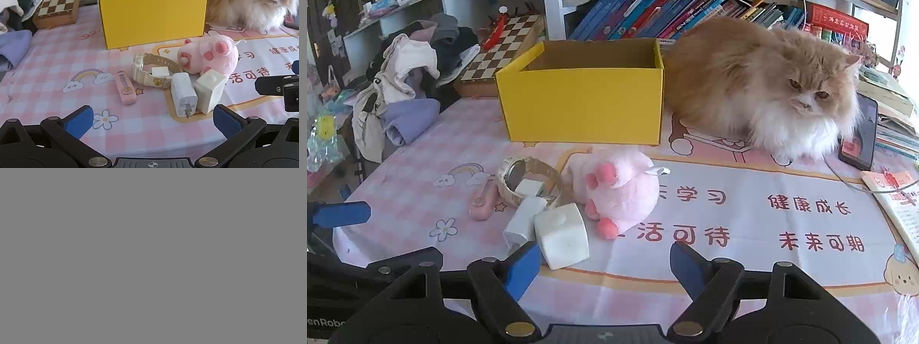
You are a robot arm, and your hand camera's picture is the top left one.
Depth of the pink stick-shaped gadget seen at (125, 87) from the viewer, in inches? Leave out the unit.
11.4
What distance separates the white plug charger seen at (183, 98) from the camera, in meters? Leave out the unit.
0.239
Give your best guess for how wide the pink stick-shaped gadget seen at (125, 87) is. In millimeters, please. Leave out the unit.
25
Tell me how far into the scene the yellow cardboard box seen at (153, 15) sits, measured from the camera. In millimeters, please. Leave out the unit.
390
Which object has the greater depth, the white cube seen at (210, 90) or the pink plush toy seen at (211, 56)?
pink plush toy
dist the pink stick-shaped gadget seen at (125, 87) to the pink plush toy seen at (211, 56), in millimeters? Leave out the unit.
147
